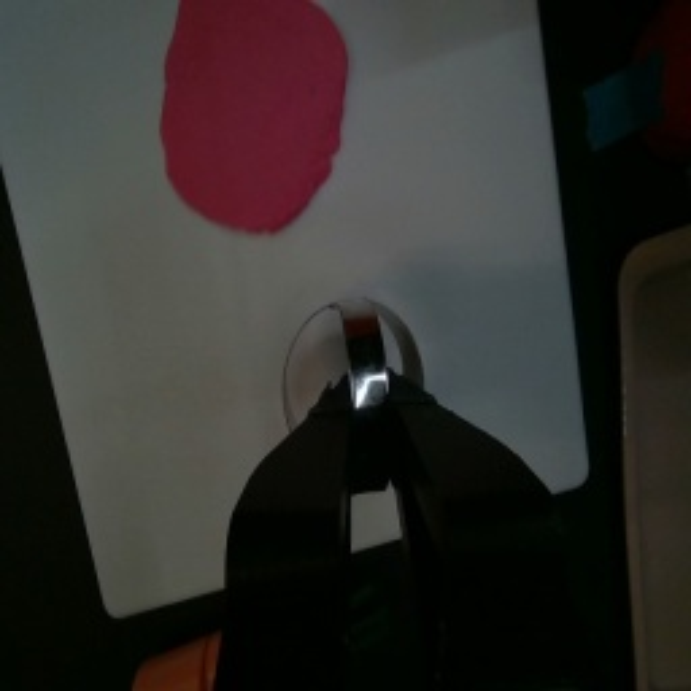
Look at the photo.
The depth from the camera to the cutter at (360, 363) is 11.0 cm.
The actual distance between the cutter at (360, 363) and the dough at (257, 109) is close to 14.2 cm.
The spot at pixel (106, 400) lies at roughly 22.0 cm from the camera.
